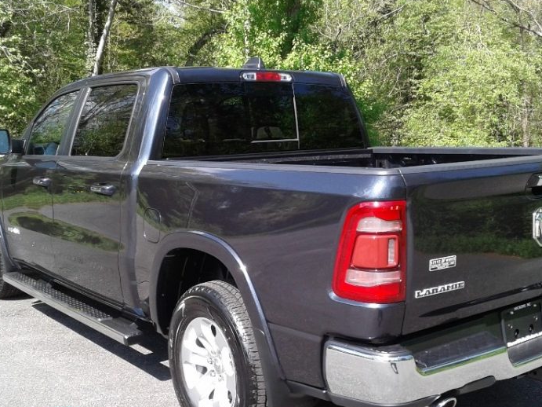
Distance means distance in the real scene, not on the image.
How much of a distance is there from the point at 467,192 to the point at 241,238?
3.57ft

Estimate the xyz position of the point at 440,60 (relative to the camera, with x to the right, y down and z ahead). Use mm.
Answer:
(5229, -4418, 19657)

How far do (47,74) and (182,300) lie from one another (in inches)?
749

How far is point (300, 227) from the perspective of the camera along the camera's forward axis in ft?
9.36

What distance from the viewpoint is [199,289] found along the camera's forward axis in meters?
3.41

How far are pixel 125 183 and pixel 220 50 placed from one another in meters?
13.0

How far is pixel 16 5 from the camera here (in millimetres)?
17365

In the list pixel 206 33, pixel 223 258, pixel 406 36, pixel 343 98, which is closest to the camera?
pixel 223 258

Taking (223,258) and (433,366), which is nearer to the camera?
(433,366)

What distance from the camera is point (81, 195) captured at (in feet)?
14.5

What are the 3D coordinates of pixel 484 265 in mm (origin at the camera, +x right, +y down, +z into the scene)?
(964, 278, 2878)

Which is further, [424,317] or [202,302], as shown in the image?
[202,302]

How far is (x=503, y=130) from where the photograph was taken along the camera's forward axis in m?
16.8

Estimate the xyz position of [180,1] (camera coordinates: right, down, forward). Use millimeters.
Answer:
(-3192, -7133, 22886)

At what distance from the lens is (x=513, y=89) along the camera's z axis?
52.2 feet

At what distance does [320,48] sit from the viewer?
14.2 metres

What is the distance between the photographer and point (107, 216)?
4165mm

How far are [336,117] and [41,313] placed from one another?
320 centimetres

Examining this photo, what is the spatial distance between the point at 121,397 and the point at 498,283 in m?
2.44

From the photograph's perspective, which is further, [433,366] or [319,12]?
[319,12]

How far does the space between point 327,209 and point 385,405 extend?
2.76ft

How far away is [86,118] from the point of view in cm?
472

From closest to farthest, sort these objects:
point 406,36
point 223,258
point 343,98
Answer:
point 223,258 < point 343,98 < point 406,36
